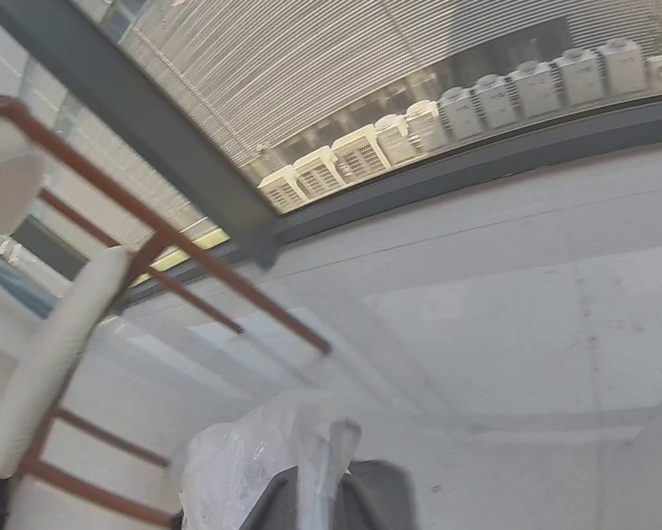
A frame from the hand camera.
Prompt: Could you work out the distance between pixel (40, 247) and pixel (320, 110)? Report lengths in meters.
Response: 2.132 meters

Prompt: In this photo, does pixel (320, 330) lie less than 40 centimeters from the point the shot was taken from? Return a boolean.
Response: False

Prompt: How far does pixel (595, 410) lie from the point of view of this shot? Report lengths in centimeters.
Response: 32.1 centimeters

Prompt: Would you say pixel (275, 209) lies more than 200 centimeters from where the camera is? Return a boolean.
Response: False

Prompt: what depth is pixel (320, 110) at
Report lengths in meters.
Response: 0.789 meters

